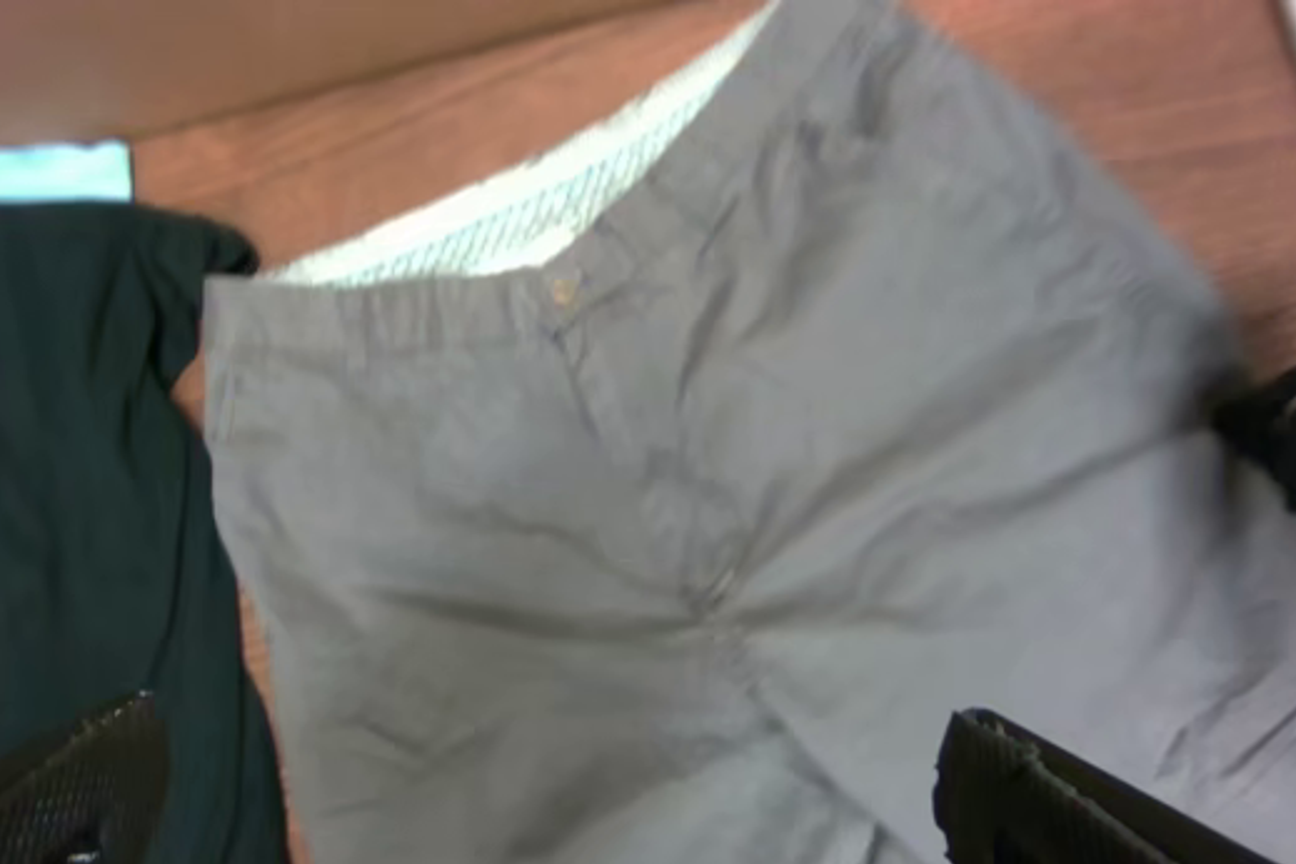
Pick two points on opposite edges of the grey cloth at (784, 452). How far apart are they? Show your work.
True size ≈ 53.5 cm
Endpoints: (214, 494), (1201, 423)
Apparent size = sqrt((1201 - 214)^2 + (494 - 423)^2) = 990 px
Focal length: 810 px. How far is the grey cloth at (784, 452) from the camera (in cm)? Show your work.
Depth = focal length * true size / apparent size = 810 * 53.5 / 990 = 43.8 cm
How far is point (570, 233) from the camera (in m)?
0.462
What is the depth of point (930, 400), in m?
0.436
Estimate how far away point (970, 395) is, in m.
0.435
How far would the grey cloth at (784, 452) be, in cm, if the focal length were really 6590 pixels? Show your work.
Depth = focal length * true size / apparent size = 6590 * 53.5 / 990 = 356.1 cm
